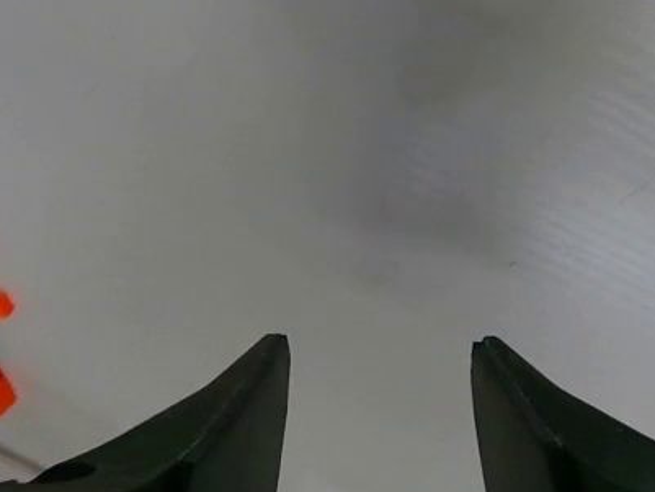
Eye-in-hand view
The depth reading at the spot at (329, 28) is one hundred ninety-two millimetres.
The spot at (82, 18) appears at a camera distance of two hundred nineteen millimetres.
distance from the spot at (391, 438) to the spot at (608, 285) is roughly one hundred seventeen millimetres
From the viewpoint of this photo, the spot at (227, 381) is one hundred seventeen millimetres away.
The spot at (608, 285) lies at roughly two hundred two millimetres from the camera.
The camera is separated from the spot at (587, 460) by seventy-five millimetres.
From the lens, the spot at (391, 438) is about two hundred seventy-one millimetres away.
